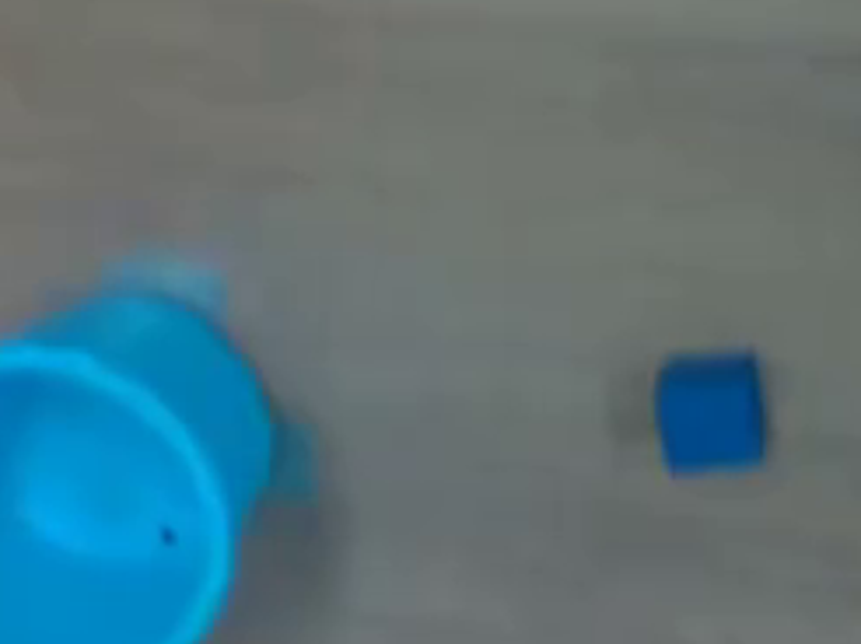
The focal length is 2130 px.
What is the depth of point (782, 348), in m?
0.593
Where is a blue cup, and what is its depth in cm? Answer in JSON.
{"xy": [54, 488], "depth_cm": 62.1}
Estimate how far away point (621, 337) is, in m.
0.595
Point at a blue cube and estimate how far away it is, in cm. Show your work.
Position in the image: (705, 393)
Edge pixels: (710, 355), (710, 470)
Size in pixels = 470 - 355 = 115 px
Physical size ≈ 3.3 cm
Depth = focal length × physical size / size in pixels = 2130 × 3.3 / 115 = 61.1 cm
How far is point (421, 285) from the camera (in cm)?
59.5
